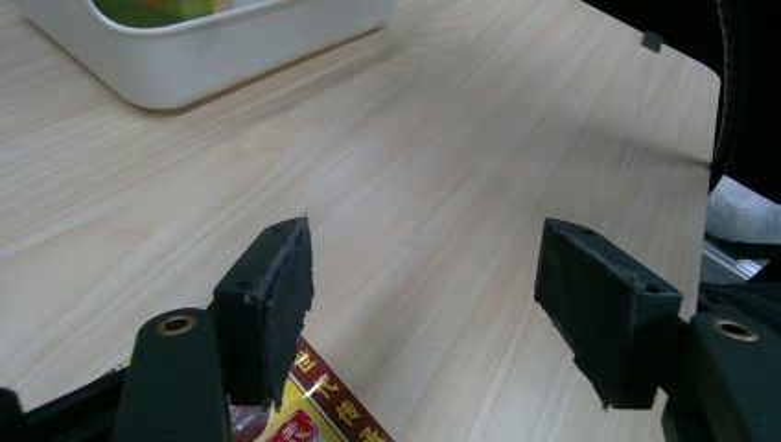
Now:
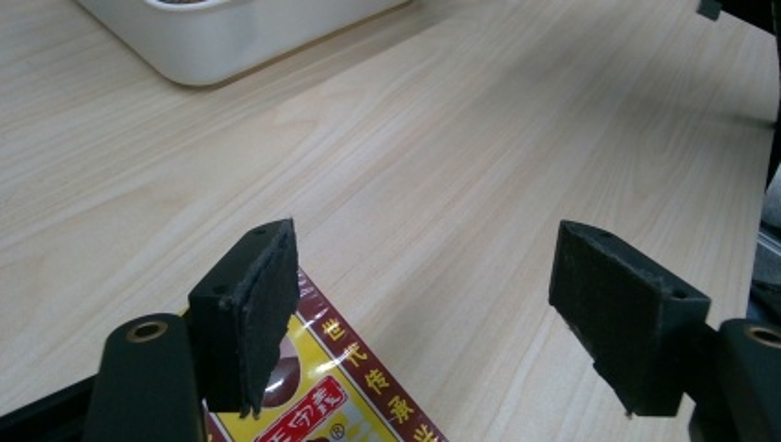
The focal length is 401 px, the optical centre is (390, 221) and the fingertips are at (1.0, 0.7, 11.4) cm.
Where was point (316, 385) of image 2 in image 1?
[286, 420]
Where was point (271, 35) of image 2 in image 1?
[238, 60]
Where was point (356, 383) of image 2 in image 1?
[327, 416]
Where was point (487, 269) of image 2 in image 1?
[454, 293]
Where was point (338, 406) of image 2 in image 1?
[308, 440]
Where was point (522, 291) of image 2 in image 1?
[488, 314]
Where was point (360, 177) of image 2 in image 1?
[328, 204]
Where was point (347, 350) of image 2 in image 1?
[317, 382]
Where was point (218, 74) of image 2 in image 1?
[183, 98]
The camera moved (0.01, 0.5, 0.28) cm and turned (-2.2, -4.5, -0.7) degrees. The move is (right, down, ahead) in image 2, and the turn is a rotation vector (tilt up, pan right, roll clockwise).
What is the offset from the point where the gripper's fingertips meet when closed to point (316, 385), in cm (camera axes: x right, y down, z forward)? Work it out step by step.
Match in image 1: (286, 420)
Lens distortion: small
Corrected for the turn = (286, 420) rotated by (2.2, 4.5, 0.7) degrees = (318, 397)
Shift in y = 397 - 385 = 12 px
Pixels from centre = 397 - 221 = 176 px
Depth = (focal length * move down - pixels from centre * move ahead) / shift = (401 * 0.5 - 176 * 0.28) / 12 = (200.5 - 49.28) / 12 = 151.22 / 12 = 12.6 cm
Right of the camera = (x - centre x) * depth / focal length = (316 - 390) * 12.6 / 401 = -2.3 cm
Down from the camera = (y - centre y) * depth / focal length = (385 - 221) * 12.6 / 401 = 5.2 cm
From the fingertips = (right, down, depth) - fingertips = (-2.3, 5.2, 12.6) - (1.0, 0.7, 11.4) = (-3.3, 4.5, 1.2) cm
Between the fingers? no
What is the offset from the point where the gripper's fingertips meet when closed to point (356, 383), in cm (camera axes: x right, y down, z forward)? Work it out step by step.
Match in image 1: (327, 416)
Lens distortion: small
Corrected for the turn = (327, 416) rotated by (2.2, 4.5, 0.7) degrees = (358, 395)
Shift in y = 395 - 383 = 12 px
Pixels from centre = 395 - 221 = 174 px
Depth = (focal length * move down - pixels from centre * move ahead) / shift = (401 * 0.5 - 174 * 0.28) / 12 = (200.5 - 48.72) / 12 = 151.78 / 12 = 12.6 cm
Right of the camera = (x - centre x) * depth / focal length = (356 - 390) * 12.6 / 401 = -1.1 cm
Down from the camera = (y - centre y) * depth / focal length = (383 - 221) * 12.6 / 401 = 5.1 cm
From the fingertips = (right, down, depth) - fingertips = (-1.1, 5.1, 12.6) - (1.0, 0.7, 11.4) = (-2.1, 4.4, 1.2) cm
Between the fingers? no
